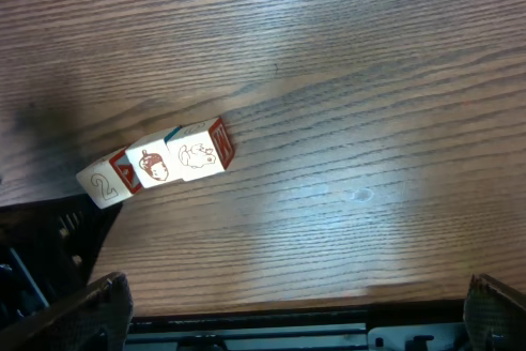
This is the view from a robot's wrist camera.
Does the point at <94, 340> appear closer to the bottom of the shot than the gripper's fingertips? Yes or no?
Yes.
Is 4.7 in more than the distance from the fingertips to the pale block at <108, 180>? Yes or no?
No.
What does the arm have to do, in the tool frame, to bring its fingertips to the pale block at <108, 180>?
5.1 in to the left, then 1.5 in down, then 5.5 in forward.
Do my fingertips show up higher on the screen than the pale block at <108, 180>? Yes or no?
No.
